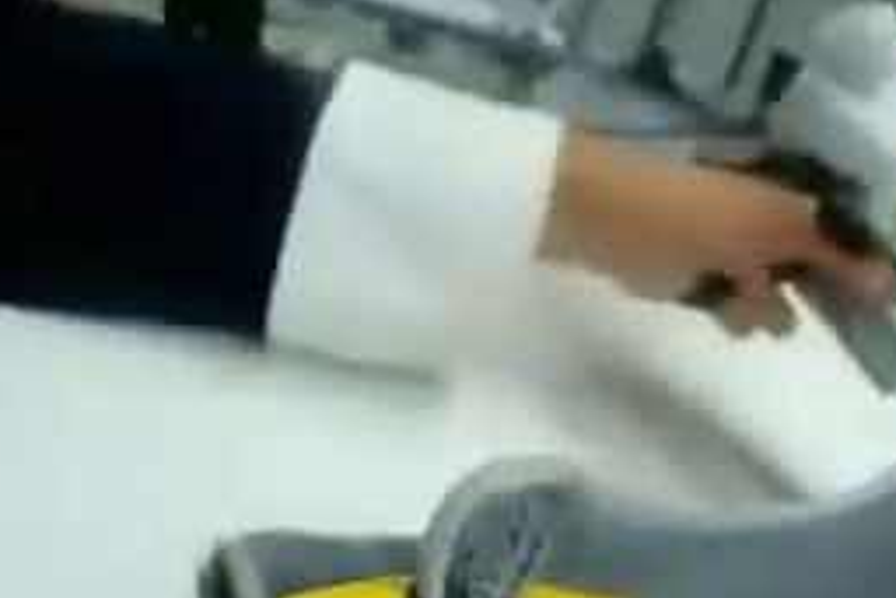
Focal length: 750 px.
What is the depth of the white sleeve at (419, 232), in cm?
28.1
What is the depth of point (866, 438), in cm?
39.5
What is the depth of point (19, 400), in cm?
21.0
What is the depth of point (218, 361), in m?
0.27
